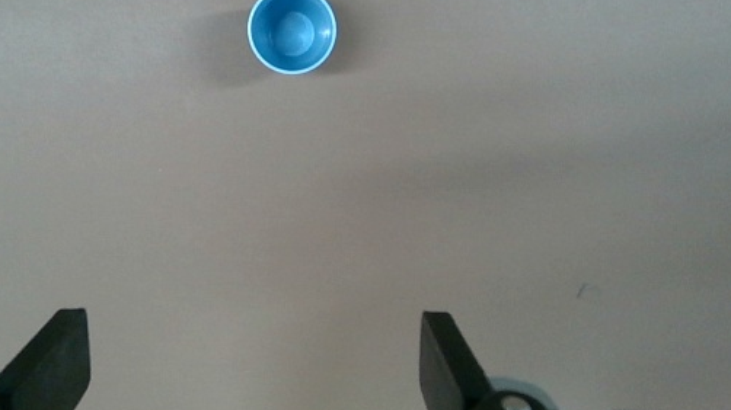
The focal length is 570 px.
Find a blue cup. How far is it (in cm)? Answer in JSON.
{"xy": [293, 23], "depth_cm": 57.5}
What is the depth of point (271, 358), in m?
0.645
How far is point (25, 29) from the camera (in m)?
0.590
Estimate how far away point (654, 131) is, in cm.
61.4
